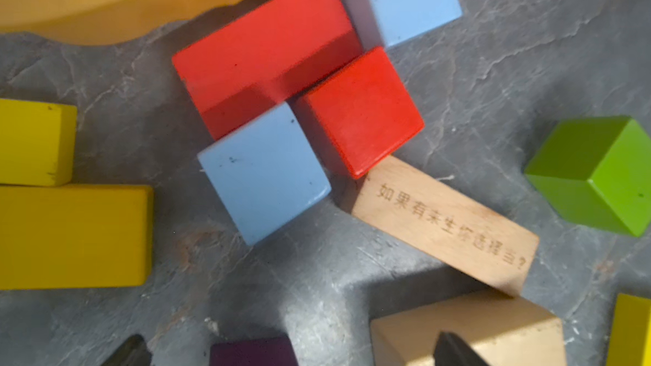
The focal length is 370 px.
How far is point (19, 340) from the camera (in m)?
0.122
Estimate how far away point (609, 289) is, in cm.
16.6
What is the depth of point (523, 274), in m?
0.141
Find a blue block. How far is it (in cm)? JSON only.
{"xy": [263, 169], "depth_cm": 10.7}
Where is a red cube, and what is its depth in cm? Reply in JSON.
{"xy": [358, 114], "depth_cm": 11.3}
